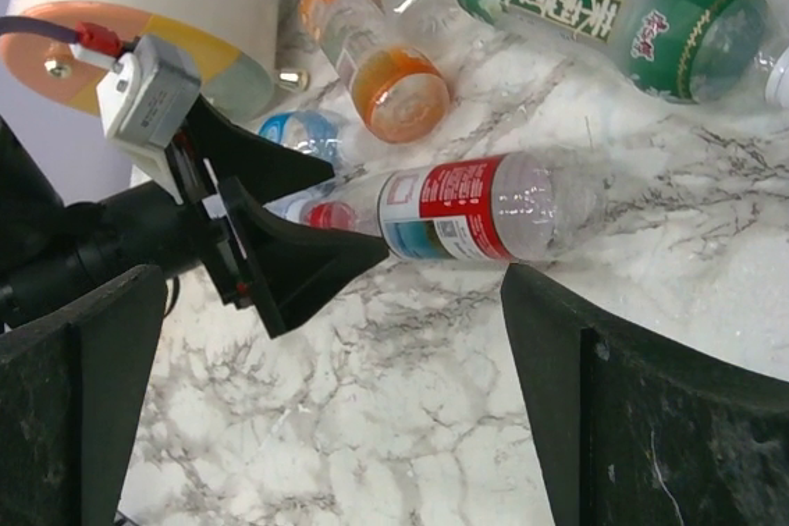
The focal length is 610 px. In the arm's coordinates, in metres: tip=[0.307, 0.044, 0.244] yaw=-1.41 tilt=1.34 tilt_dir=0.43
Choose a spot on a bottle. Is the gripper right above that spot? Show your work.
Bottle: at (675, 18)
Going straight down, the gripper lands at: (699, 339)
Offset right in the picture ~ 0.042 m (as if seen from straight overhead; perspective puts the point's pixel left of the landing spot)
Offset up in the picture ~ 0.132 m
Picture right, in the arm's axes = (cos(yaw), sin(yaw)) = (cos(-1.41), sin(-1.41)) = (0.160, -0.987)
Picture up, in the arm's axes = (-sin(yaw), cos(yaw)) = (0.987, 0.160)
Move = offset right * picture right + offset up * picture up = 0.042 * (0.160, -0.987) + 0.132 * (0.987, 0.160) = (0.137, -0.020) m
Target = tip + move = (0.307, 0.044) + (0.137, -0.020) = (0.444, 0.024) m
Distance to move = sqrt(0.137**2 + (-0.020)**2) = 0.138 m
Lined up (within 0.02 m)? 0.138 >= 0.02, so no
